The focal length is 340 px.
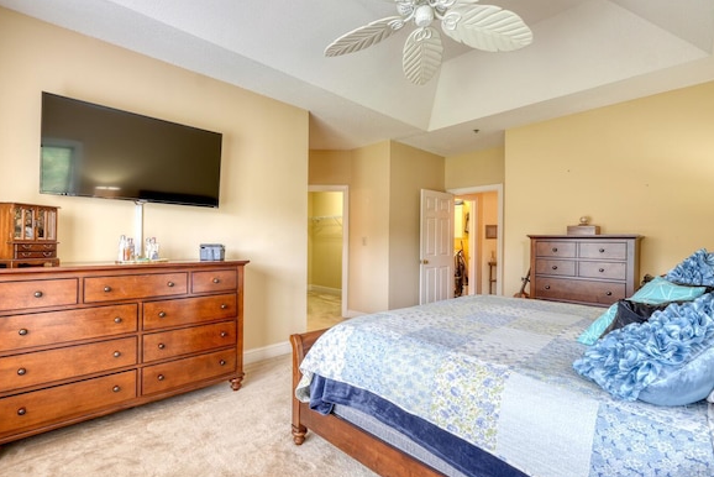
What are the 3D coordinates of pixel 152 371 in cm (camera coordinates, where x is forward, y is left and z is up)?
(233, 135, -88)

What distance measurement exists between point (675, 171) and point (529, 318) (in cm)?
254

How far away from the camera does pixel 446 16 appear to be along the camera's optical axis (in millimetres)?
1863

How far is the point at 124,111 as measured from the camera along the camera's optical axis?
2.49 meters

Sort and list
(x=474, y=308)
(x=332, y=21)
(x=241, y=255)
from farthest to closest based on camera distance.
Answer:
1. (x=241, y=255)
2. (x=332, y=21)
3. (x=474, y=308)

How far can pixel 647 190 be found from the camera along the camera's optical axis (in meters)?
3.25

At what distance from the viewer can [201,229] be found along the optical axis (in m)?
3.07

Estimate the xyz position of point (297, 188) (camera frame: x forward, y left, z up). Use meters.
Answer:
(3.71, 0.63, 0.53)

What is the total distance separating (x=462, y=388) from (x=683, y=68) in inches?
134

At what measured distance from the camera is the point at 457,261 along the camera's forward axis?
7.12 meters

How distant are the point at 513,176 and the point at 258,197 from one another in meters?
3.03

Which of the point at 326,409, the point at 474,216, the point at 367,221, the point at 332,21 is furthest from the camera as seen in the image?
the point at 474,216

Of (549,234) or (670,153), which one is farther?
(549,234)

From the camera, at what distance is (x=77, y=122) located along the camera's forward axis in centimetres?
232

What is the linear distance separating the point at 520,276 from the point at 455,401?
3.42 meters

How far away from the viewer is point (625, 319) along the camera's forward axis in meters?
1.23

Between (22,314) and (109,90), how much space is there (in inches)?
65.7

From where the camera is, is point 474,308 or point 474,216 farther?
point 474,216

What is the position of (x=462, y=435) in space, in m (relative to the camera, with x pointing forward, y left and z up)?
(1.15, -0.36, -0.68)

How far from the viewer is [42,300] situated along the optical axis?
6.40ft

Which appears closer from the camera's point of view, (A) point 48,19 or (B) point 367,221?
(A) point 48,19

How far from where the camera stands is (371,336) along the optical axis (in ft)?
5.17

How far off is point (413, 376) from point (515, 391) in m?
0.39
